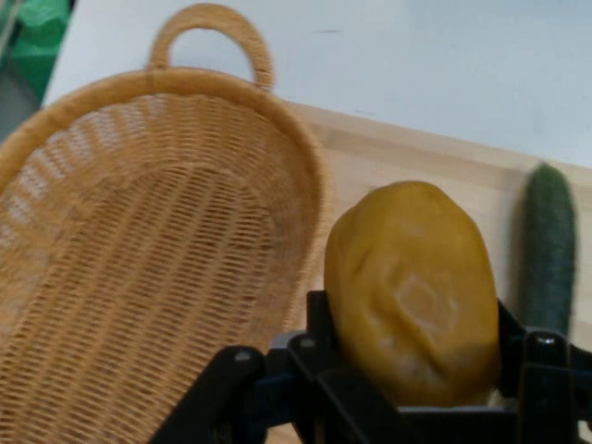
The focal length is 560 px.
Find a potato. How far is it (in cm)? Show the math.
Position in the image: (412, 290)
Edge pixels: (329, 303), (495, 287)
Apparent size = √((495 - 329)² + (303 - 287)²) = 167 px
Physical size ≈ 4.6 cm
Depth = focal length · physical size / apparent size = 560 · 4.6 / 167 = 15.4 cm
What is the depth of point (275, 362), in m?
0.138
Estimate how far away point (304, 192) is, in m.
0.428
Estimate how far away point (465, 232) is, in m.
0.161
